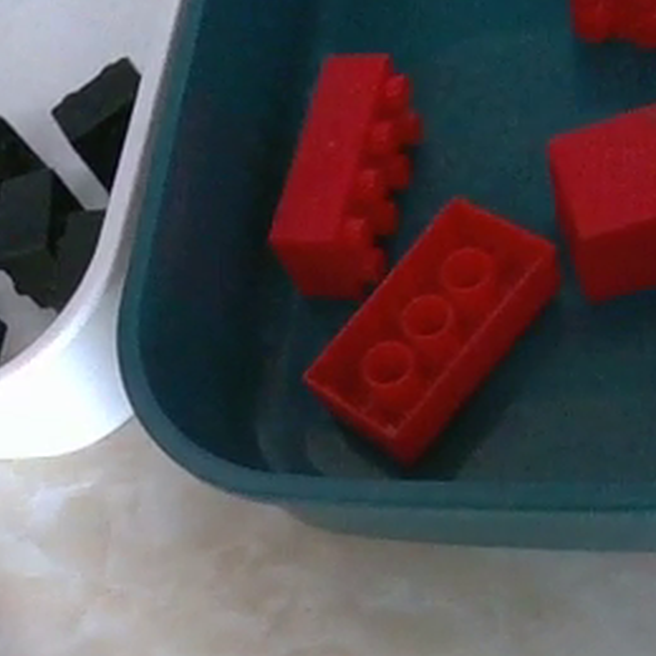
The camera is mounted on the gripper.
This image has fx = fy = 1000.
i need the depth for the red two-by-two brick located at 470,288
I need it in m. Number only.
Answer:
0.249
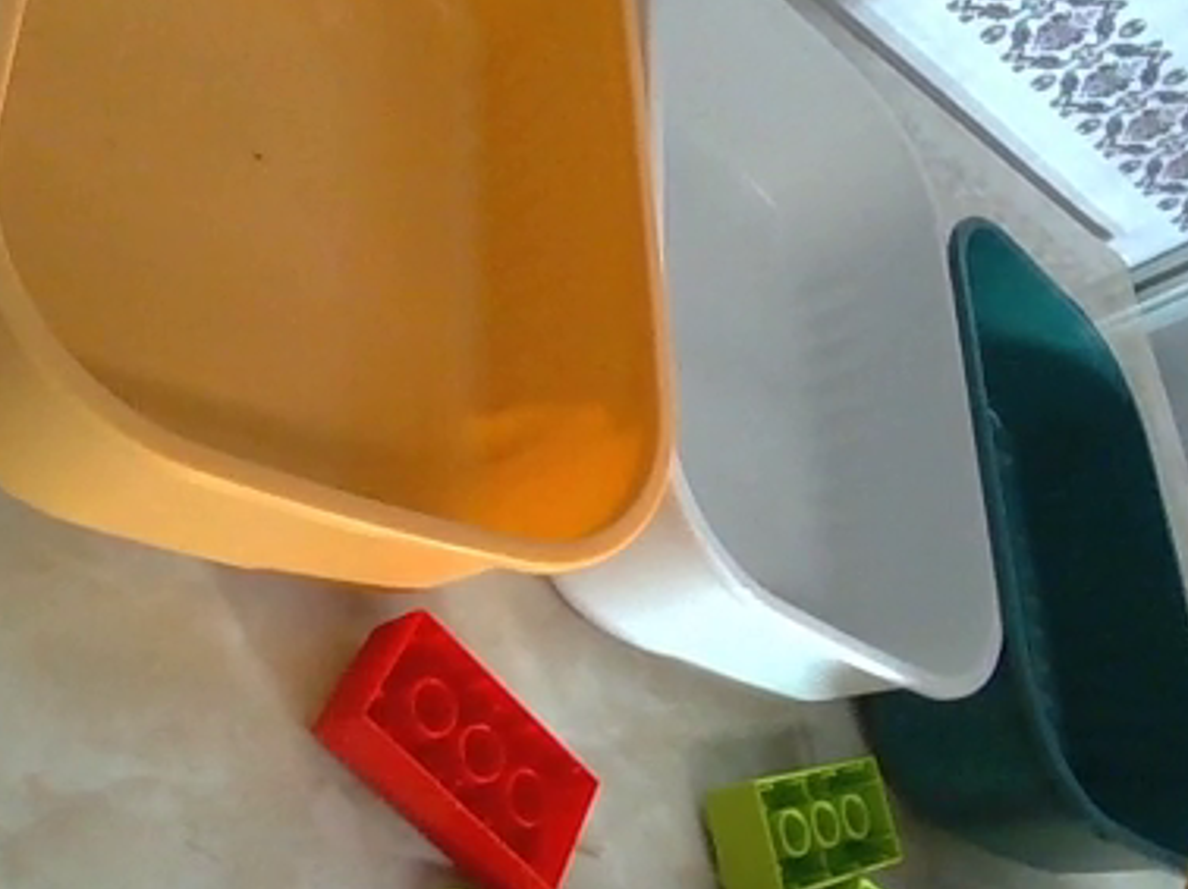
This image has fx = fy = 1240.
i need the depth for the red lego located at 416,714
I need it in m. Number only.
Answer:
0.278
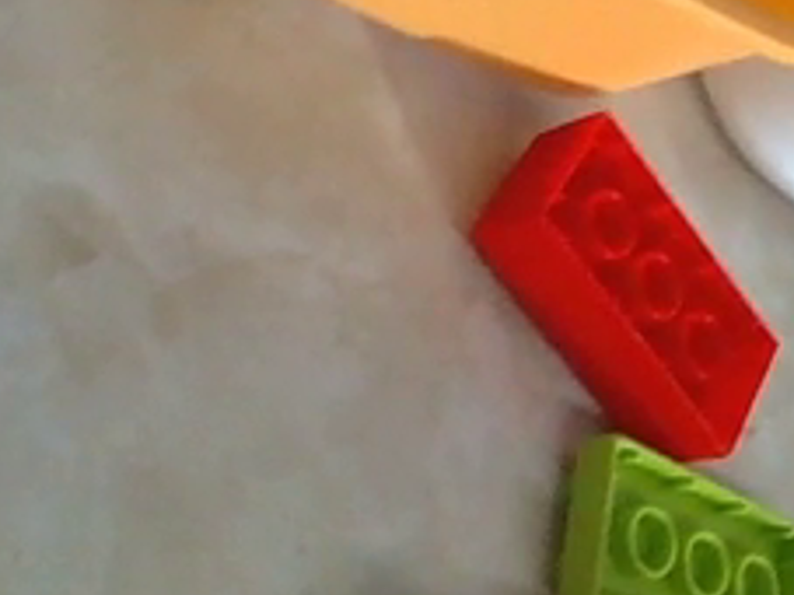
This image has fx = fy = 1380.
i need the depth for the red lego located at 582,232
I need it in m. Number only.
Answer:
0.256
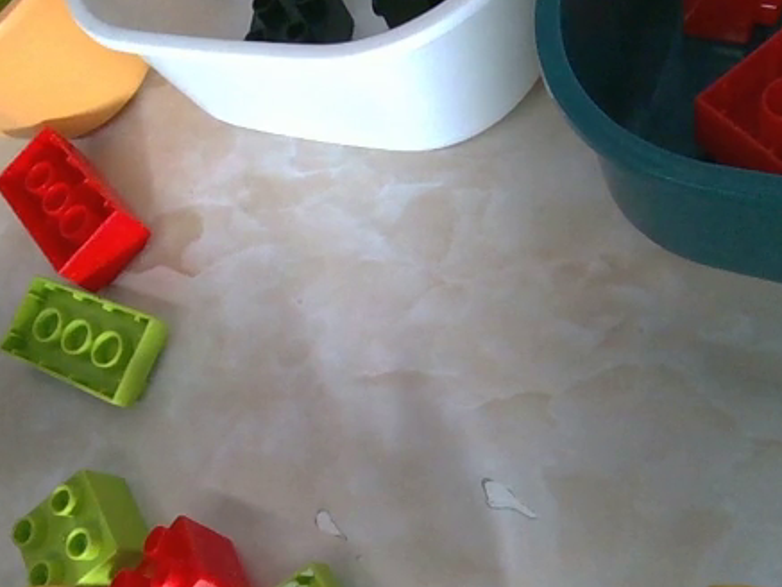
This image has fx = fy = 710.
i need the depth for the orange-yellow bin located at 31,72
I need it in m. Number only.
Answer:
0.252
